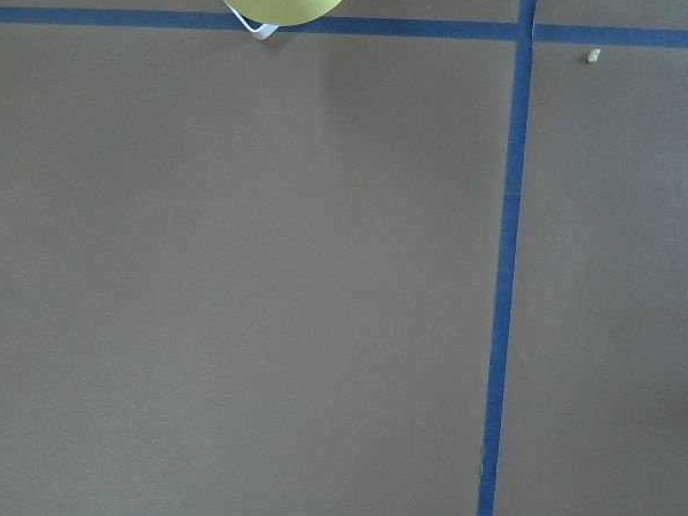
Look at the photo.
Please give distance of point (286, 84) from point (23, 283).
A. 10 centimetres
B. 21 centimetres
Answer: B. 21 centimetres
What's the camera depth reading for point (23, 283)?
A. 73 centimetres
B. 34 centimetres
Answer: B. 34 centimetres
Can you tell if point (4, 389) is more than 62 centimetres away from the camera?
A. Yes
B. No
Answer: B. No
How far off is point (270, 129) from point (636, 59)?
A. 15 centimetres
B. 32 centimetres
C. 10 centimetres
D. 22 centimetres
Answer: D. 22 centimetres
